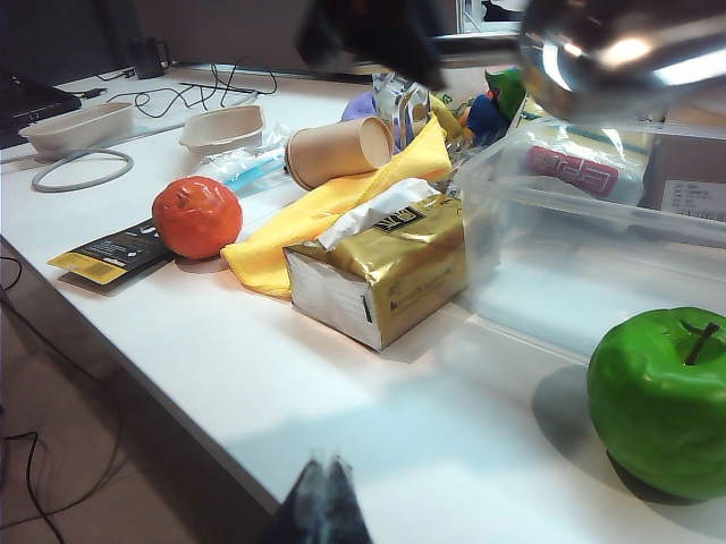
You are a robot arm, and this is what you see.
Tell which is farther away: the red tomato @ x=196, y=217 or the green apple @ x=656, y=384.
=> red tomato
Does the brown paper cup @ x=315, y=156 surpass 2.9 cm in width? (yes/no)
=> Yes.
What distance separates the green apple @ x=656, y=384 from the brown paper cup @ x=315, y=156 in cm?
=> 40.9
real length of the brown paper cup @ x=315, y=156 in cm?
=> 11.7
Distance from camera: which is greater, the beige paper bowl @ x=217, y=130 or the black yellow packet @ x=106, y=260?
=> beige paper bowl
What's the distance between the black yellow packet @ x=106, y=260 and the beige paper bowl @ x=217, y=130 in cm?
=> 37.2
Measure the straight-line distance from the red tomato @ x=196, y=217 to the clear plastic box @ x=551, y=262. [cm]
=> 30.0
